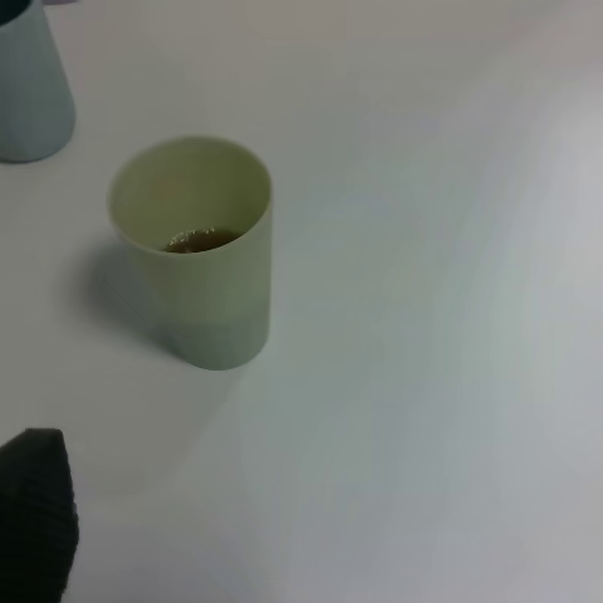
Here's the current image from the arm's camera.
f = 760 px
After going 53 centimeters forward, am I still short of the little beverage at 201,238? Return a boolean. false
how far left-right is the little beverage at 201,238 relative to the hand 6.7 centimeters to the left
